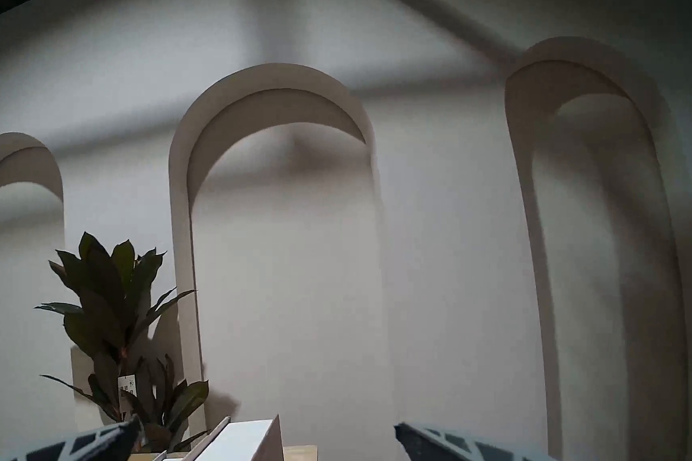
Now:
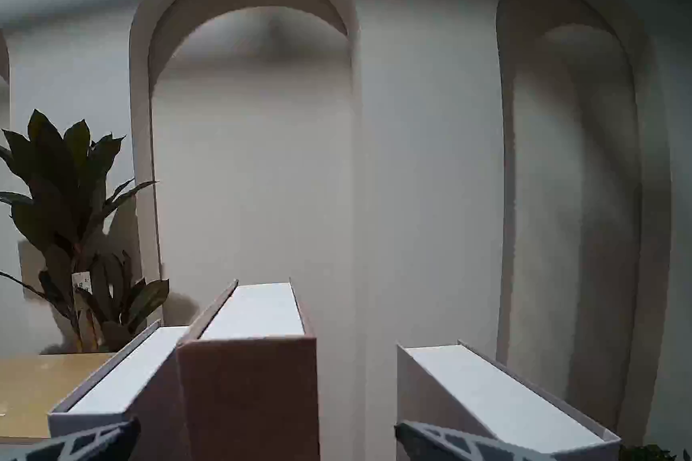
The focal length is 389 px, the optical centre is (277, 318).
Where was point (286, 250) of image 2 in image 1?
[321, 345]
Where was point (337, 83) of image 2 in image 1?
[359, 186]
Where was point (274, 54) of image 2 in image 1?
[298, 166]
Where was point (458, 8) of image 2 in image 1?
[465, 102]
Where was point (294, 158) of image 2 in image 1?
[323, 258]
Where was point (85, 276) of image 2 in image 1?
[130, 379]
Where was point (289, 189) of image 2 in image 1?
[320, 287]
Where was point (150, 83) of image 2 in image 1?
[189, 200]
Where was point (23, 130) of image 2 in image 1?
[74, 250]
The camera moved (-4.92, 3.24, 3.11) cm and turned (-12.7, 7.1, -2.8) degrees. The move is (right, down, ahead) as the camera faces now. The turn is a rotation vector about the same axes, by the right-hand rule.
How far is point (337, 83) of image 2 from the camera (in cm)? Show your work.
In image 1: (359, 186)
Lens distortion: too large to triangulate
Estimated depth: about 141.7 cm
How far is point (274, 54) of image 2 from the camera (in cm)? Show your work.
In image 1: (298, 166)
Lens distortion: too large to triangulate
Estimated depth: about 140.7 cm
